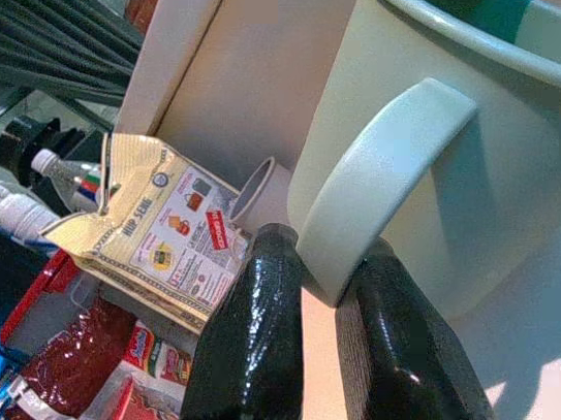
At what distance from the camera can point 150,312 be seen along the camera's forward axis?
543 mm

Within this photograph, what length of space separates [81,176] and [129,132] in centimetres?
8.9

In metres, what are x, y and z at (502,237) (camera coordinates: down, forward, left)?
(0.007, 0.111, -0.059)

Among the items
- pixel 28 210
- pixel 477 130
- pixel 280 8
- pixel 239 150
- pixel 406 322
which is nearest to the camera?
pixel 406 322

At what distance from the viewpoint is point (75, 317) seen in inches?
20.21

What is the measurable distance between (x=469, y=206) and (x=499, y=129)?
0.071 feet

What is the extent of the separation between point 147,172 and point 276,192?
14.8 centimetres

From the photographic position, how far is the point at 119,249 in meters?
0.412

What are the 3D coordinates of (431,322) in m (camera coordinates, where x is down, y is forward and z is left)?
(0.018, 0.067, -0.024)

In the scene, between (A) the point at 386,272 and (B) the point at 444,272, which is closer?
(A) the point at 386,272

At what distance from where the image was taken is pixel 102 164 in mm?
490

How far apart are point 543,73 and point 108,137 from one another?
0.489 metres

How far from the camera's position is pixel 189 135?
50.3 centimetres

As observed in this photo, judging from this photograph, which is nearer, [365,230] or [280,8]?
[365,230]

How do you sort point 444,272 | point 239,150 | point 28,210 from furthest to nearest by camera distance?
point 28,210 > point 239,150 > point 444,272

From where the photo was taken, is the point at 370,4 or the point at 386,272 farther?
the point at 370,4

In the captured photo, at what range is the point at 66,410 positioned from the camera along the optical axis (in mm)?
427

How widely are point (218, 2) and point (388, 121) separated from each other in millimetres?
308

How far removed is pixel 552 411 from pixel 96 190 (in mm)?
484

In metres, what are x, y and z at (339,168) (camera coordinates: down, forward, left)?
(-0.008, 0.076, -0.011)

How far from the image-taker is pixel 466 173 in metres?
0.095

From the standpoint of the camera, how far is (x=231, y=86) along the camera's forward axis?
0.423 metres

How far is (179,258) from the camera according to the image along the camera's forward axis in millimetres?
437
